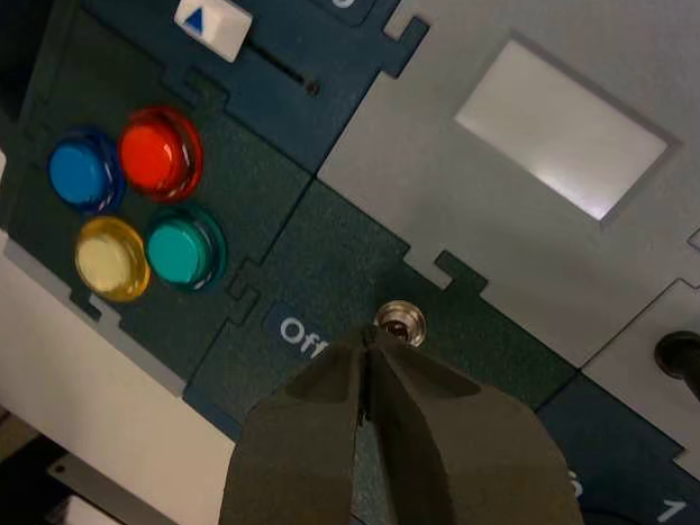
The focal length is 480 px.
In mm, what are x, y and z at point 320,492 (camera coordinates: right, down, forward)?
(-4, 33, 69)

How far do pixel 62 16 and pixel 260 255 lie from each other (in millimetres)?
108

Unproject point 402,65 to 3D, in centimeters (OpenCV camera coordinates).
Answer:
(1.5, -5.6, 13.7)

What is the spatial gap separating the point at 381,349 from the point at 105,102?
13.1 centimetres

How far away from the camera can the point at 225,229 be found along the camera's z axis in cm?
16.6

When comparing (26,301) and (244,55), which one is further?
(26,301)

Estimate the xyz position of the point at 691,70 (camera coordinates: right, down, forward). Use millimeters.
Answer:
(84, -48, 119)

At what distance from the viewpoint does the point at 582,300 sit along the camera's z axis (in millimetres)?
140

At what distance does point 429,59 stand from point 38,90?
14.3 cm

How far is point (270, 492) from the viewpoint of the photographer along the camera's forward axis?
2.73 inches

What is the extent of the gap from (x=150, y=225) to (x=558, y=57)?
0.14m

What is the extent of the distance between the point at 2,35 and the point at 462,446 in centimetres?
20.8

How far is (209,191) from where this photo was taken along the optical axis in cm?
16.4

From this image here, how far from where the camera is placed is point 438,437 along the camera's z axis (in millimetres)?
76

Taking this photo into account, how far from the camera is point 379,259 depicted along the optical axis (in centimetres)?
15.4

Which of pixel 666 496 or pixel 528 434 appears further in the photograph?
pixel 666 496

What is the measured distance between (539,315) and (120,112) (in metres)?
0.15

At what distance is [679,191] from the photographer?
12.7cm

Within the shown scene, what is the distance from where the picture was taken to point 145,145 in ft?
0.51

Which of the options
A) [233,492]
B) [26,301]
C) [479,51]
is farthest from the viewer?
[26,301]

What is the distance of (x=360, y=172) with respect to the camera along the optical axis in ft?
0.49

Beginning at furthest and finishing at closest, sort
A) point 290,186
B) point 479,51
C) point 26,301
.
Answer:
point 26,301, point 290,186, point 479,51

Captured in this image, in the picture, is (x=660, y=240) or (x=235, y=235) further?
(x=235, y=235)
